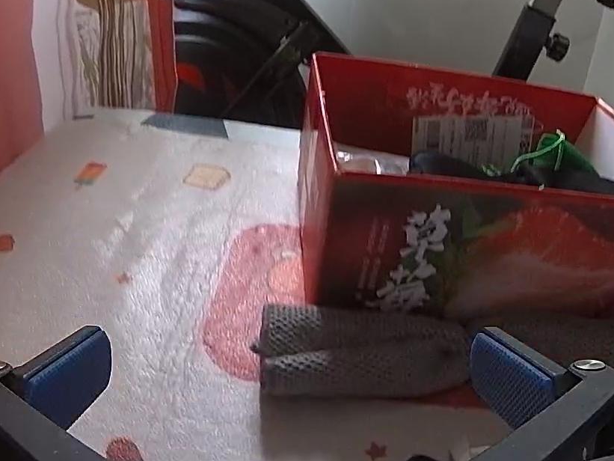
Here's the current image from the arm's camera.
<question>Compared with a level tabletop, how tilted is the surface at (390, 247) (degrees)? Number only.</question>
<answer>90</answer>
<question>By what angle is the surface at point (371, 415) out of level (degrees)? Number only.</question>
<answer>0</answer>
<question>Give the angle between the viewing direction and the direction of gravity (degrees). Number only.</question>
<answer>56</answer>
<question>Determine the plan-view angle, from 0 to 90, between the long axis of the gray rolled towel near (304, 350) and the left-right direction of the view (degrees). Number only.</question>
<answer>7</answer>
